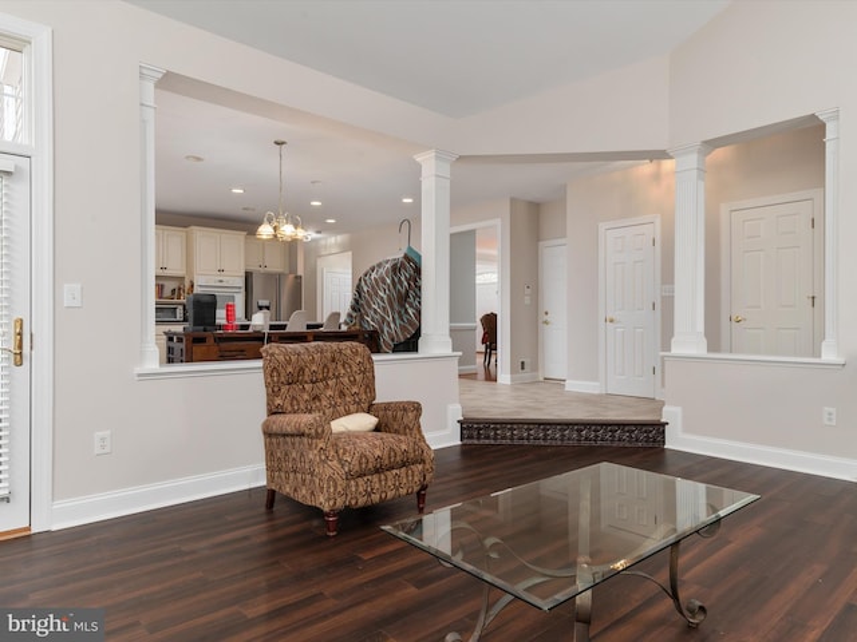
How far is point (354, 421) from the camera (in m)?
3.174
